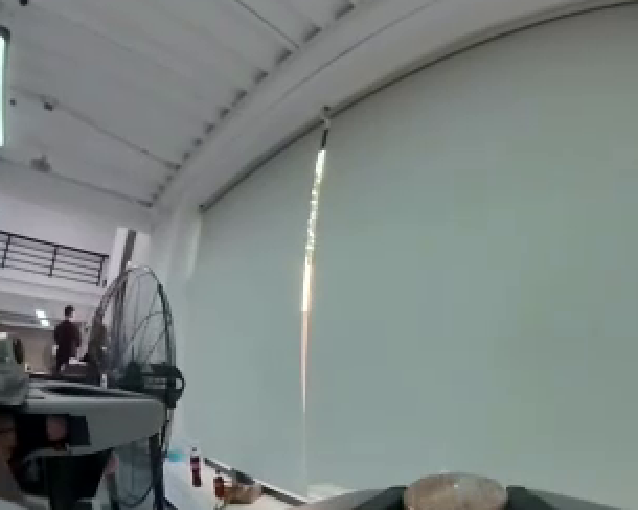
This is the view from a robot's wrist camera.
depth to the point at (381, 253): 1.32 meters.
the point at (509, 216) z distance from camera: 0.93 meters.
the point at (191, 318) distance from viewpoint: 2.94 meters.
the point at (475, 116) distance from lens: 1.18 meters.
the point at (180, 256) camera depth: 3.21 meters.
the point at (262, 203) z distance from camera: 2.36 meters.
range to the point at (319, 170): 1.92 meters.
